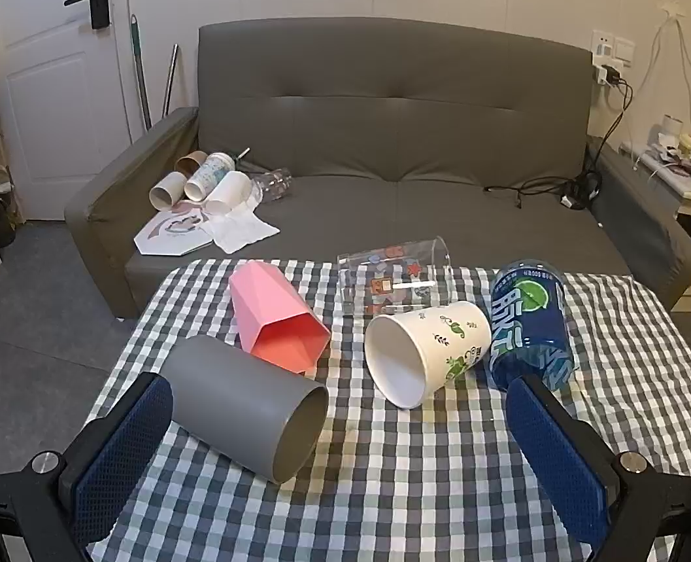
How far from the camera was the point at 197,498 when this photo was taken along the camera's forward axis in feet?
0.75

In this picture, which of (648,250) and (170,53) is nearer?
(648,250)

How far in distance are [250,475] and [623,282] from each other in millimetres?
455

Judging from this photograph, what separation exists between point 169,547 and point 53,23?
166.3 centimetres

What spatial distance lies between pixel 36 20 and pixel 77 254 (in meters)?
0.97

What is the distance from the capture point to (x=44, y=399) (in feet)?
2.68

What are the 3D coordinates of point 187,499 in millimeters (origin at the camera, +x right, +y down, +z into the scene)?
(-105, 148, 227)

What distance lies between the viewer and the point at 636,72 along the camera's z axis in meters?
0.93

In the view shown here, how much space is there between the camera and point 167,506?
220mm

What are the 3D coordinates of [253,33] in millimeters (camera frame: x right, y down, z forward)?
(-253, -684, 942)

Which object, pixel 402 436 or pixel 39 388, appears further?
pixel 39 388

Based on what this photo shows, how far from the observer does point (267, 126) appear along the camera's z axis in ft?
3.48

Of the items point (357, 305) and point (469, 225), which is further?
point (469, 225)

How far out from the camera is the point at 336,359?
1.098 feet

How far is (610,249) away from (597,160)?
0.30 meters

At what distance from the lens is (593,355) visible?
32.6cm

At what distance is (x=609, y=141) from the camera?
109.7cm

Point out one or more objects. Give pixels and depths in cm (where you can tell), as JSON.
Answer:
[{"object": "grey cup", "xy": [251, 413], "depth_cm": 21.7}, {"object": "grey sofa", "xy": [388, 109], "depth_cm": 101.4}, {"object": "blue cup", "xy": [532, 325], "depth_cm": 27.7}, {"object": "white paper cup", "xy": [424, 351], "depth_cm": 26.1}, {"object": "clear cup", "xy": [398, 276]}, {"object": "pink faceted cup", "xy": [277, 322]}]
